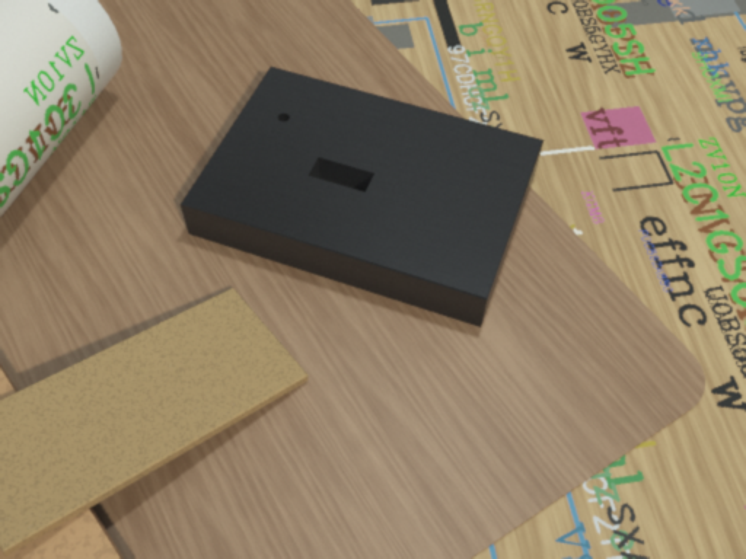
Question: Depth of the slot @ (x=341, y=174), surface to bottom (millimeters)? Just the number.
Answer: 10

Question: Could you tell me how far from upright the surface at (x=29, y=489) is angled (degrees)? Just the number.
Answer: 79

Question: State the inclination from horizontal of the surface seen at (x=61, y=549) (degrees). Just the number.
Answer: 0

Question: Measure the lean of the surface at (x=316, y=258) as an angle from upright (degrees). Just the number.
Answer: 0

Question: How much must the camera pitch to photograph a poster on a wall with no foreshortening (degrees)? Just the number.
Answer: 56

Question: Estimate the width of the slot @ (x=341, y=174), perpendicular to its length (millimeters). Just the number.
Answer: 9

